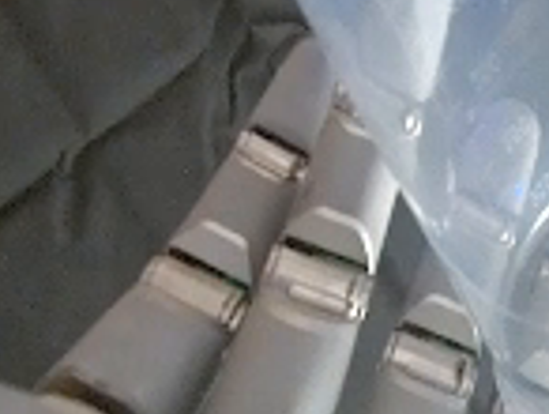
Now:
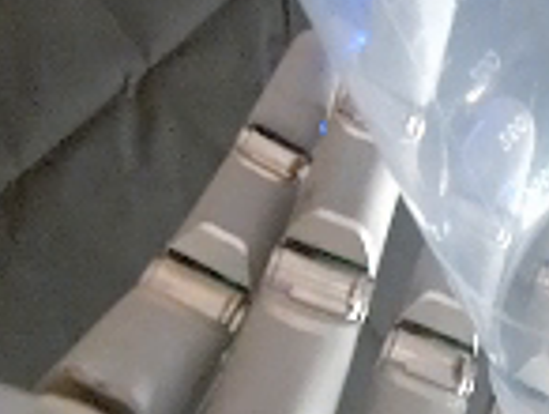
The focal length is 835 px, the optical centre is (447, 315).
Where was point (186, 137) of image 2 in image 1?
[122, 214]
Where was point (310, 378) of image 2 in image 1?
moved
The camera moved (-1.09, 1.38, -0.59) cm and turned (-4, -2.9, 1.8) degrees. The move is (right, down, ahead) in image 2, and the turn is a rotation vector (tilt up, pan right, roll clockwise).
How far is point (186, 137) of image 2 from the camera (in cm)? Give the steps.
Match in image 1: (122, 214)
Lens distortion: small, but non-square pixels can throw off triangulation
Depth by eye ≈ 46.8 cm
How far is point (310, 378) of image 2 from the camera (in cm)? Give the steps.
Match in image 1: it moved, so can't triangulate
Depth by eye ≈ 10.9 cm
